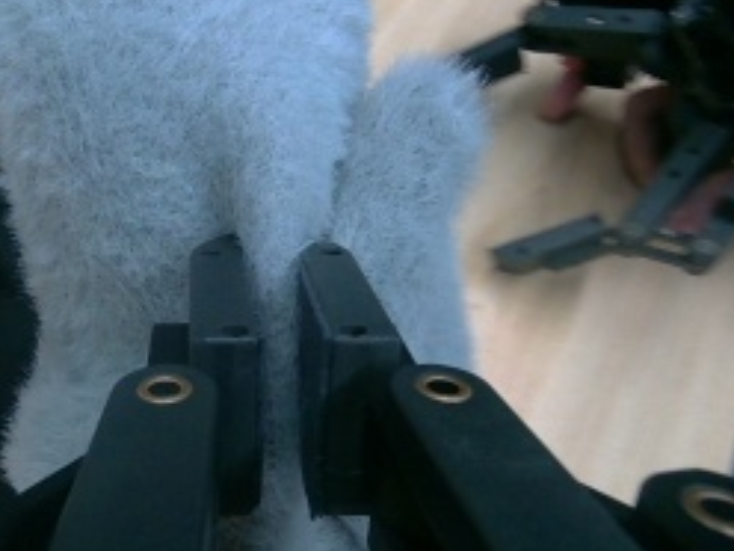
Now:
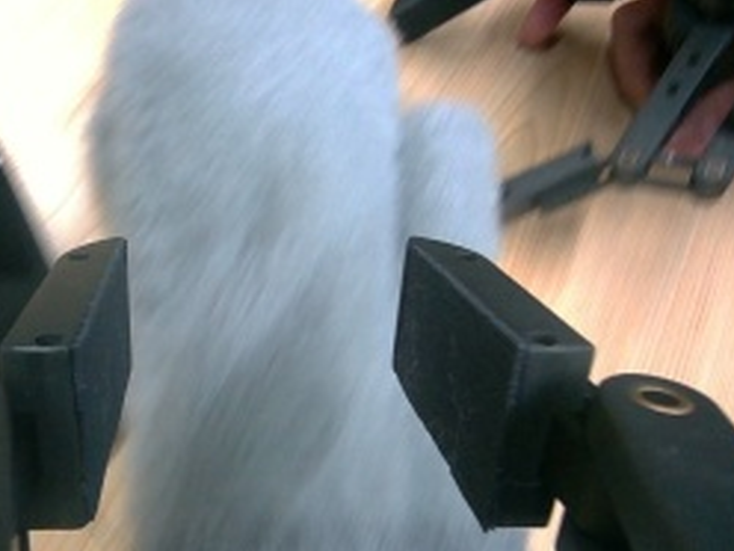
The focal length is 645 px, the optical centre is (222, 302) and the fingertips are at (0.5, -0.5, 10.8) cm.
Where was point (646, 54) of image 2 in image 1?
[652, 139]
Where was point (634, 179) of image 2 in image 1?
[634, 247]
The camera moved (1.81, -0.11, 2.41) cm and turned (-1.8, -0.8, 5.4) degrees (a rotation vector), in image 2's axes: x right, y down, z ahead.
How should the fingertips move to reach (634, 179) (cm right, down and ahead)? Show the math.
Same point in image 1: (634, 247)
Lens distortion: small
With the camera's turn undone = (634, 247) rotated by (1.8, 0.8, -5.4) degrees = (640, 186)
Disparity in y = 186 - 179 = 7 px, too small to triangulate
Estimated depth ≈ 20.3 cm
Right of the camera = (x - centre x) · depth / focal length = (634 - 222) · 20.3 / 645 = 13.0 cm
Down from the camera = (y - centre y) · depth / focal length = (179 - 302) · 20.3 / 645 = -3.9 cm
Offset = (right, down, depth) - fingertips = (13.0, -3.9, 20.3) - (0.5, -0.5, 10.8) = (12.5, -3.4, 9.5) cm
Between the fingers? no
